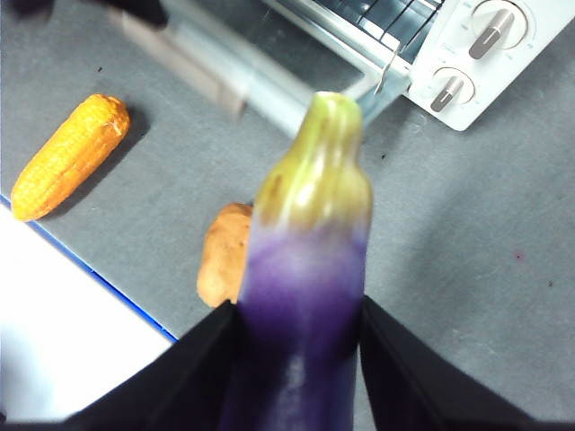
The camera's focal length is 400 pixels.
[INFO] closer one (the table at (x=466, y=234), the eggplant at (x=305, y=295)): The eggplant.
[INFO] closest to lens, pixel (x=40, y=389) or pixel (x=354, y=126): Pixel (x=354, y=126).
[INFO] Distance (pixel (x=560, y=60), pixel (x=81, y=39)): 51.1cm.
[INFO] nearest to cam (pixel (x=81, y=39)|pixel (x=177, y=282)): Pixel (x=177, y=282).
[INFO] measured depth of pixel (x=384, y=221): 39.0cm.
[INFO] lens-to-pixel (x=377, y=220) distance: 39.0cm.
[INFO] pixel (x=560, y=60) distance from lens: 43.9cm.
